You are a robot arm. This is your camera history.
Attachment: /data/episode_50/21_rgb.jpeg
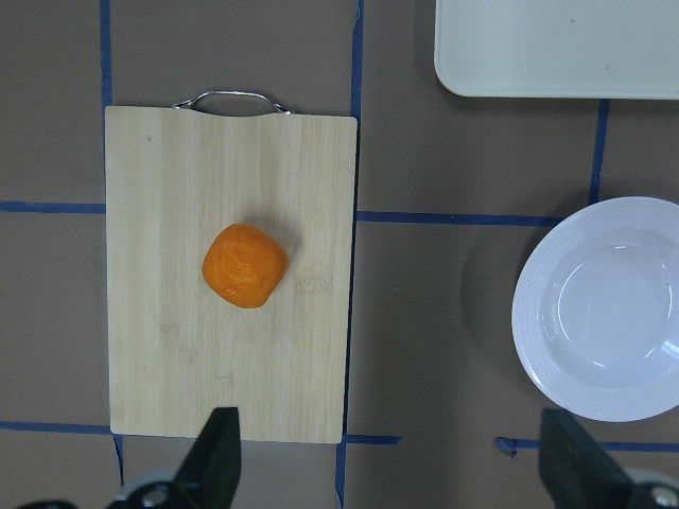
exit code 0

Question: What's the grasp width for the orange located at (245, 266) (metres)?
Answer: 0.069 m

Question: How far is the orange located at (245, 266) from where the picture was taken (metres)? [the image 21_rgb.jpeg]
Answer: 0.427 m

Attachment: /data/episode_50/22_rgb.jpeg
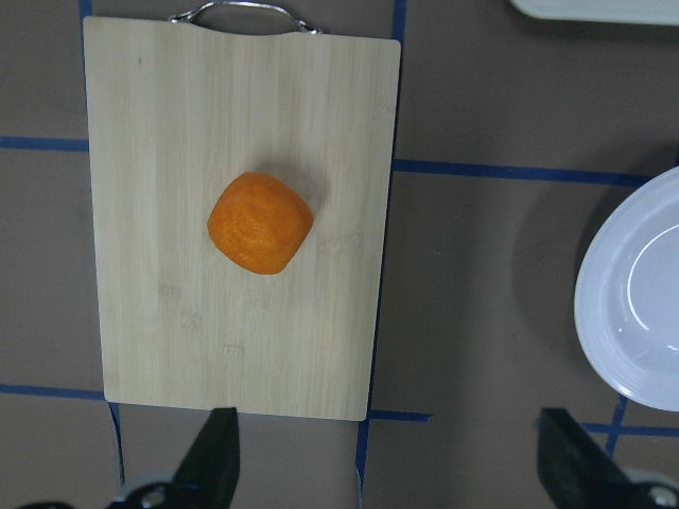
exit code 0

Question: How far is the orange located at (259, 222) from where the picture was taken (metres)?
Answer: 0.313 m

